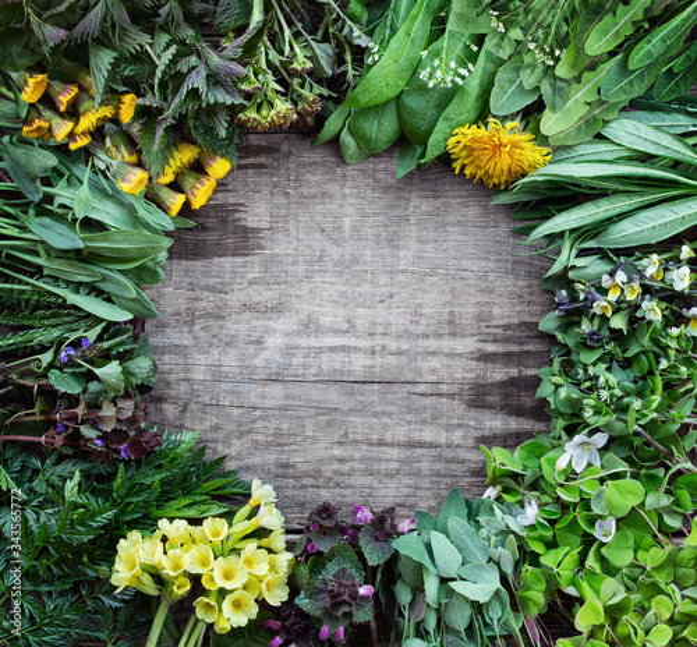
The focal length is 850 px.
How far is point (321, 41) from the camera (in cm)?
38.8
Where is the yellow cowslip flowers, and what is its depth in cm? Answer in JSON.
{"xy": [212, 559], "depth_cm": 36.2}
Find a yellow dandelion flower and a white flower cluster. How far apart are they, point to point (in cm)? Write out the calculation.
Yellow dandelion flower: pixel (495, 152), depth ≈ 37.1 cm
White flower cluster: pixel (445, 73), depth ≈ 37.3 cm
Offset in the image plane ≈ 4.1 cm
Depth offset = 37.3 − 37.1 = 0.2 cm
Straight-line distance = √(offset in the image plane² + depth offset²) = √(4.1² + 0.2²) = 4.1 cm
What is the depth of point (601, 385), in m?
0.37
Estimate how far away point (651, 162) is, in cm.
38.2
